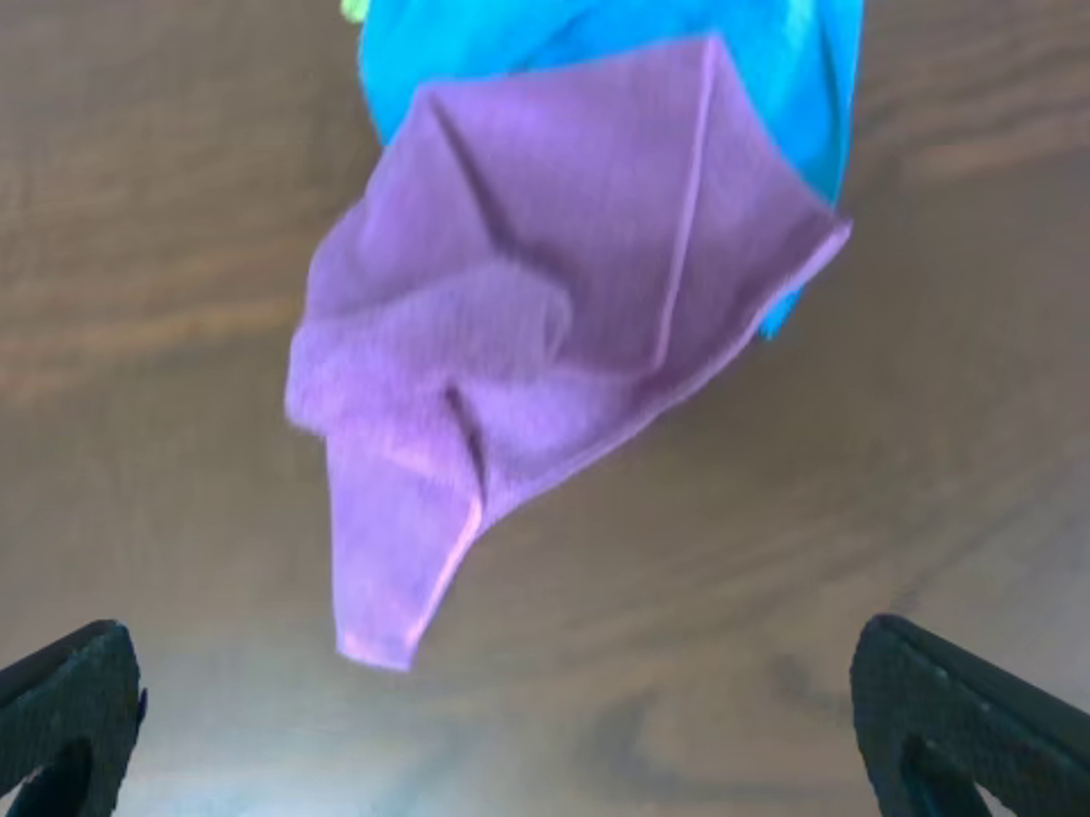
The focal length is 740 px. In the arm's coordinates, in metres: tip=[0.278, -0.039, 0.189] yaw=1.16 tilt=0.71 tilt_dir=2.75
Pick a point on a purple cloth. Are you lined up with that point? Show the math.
Purple cloth: pixel (589, 223)
Where the gripper would land, going straight down: (490, 638)
Offset right in the image ≈ 0.041 m
Offset up in the image ≈ 0.167 m
Image right, in the arm's axes = (cos(yaw), sin(yaw)) = (cos(1.16), sin(1.16)) = (0.399, 0.917)
Image up, in the arm's axes = (-sin(yaw), cos(yaw)) = (-0.917, 0.399)
Move = offset right × image right + offset up × image up = 0.041 × (0.399, 0.917) + 0.167 × (-0.917, 0.399) = (-0.137, 0.104) m
Target = tip + move = (0.278, -0.039) + (-0.137, 0.104) = (0.141, 0.065) m
Length of the move = √((-0.137)² + 0.104²) = 0.172 m
Lined up (within 0.02 m)? 0.172 ≥ 0.02, so no
